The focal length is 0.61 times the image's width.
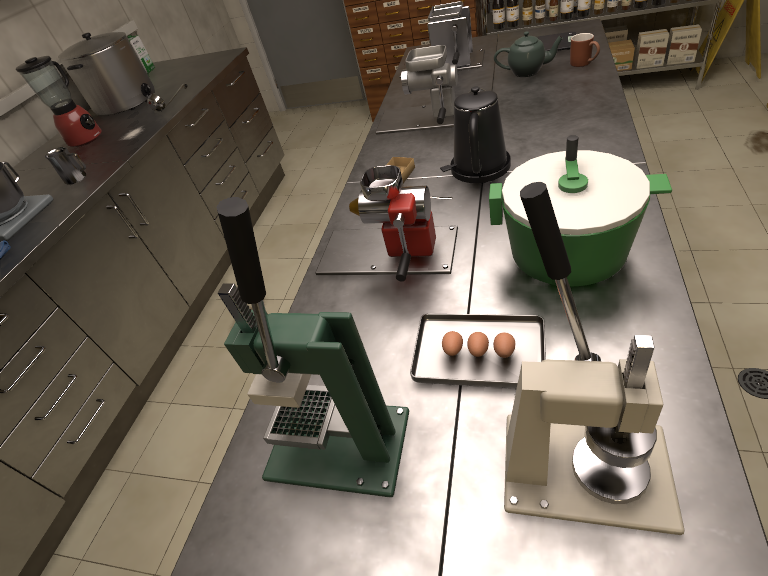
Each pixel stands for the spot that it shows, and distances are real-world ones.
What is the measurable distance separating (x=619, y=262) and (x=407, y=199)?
48.2cm

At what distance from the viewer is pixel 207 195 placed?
2.579m

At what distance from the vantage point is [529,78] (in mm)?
1836

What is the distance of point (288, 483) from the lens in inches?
33.54

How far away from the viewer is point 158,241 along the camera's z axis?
2235 millimetres

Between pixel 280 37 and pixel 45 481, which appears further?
pixel 280 37

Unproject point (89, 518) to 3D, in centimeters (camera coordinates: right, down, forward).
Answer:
(-116.1, 90.9, 187.5)

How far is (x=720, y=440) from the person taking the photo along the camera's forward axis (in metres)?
0.763

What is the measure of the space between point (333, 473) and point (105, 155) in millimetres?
1949

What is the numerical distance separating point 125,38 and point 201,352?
1.629m

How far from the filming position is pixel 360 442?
79.3cm

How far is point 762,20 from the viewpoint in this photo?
3.226 m

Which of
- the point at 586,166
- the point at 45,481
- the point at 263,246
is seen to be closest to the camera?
the point at 586,166

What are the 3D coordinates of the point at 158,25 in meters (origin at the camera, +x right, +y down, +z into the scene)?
(-1.500, -1.746, 3.163)

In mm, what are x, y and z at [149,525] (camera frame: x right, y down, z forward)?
(-889, 900, 1803)

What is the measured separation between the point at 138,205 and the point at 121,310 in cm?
47.3

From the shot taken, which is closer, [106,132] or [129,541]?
[129,541]

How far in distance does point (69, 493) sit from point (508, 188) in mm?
1995

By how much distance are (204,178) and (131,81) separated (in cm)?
58.2

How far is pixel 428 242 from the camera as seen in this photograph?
3.828ft

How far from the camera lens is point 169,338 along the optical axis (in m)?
2.304

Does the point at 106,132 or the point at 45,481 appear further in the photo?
the point at 106,132

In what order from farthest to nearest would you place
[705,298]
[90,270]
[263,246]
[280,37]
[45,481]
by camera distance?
1. [280,37]
2. [263,246]
3. [705,298]
4. [90,270]
5. [45,481]
